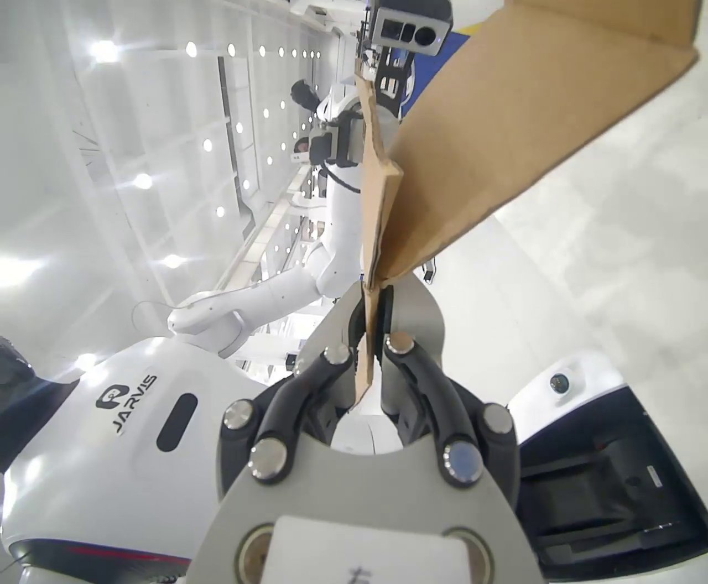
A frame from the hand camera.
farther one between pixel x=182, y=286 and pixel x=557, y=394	Pixel x=182, y=286
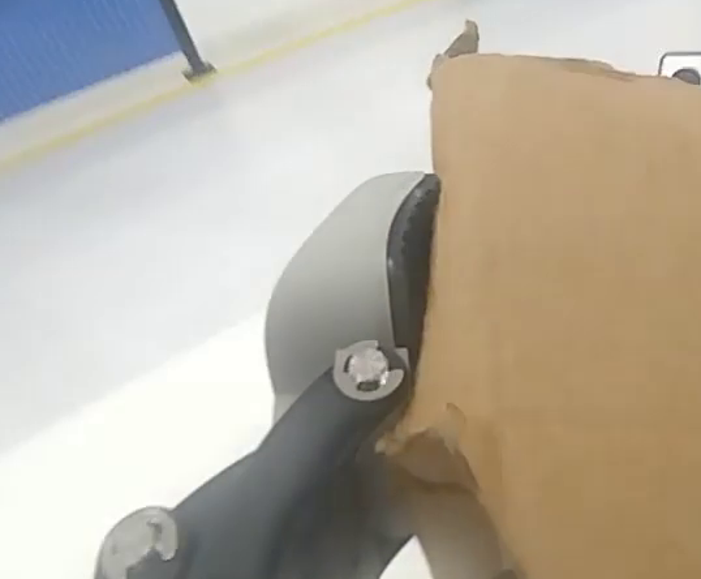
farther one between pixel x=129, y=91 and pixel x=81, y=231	Pixel x=129, y=91
